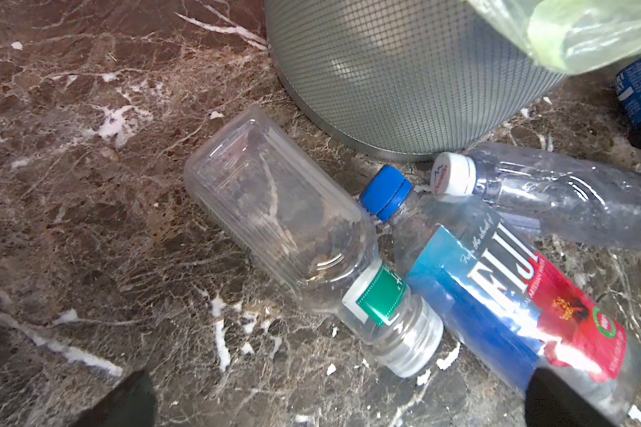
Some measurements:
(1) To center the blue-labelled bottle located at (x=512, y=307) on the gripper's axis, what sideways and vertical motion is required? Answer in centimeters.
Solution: right by 9.5cm; down by 6.4cm
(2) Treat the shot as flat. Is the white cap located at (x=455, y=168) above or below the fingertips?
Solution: above
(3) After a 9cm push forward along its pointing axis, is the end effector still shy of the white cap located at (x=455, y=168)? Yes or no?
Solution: yes
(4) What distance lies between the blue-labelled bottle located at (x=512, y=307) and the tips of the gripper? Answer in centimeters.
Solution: 14.5cm
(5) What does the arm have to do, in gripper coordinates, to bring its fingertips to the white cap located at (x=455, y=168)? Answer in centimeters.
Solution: right by 8.1cm; down by 2.2cm; forward by 16.3cm
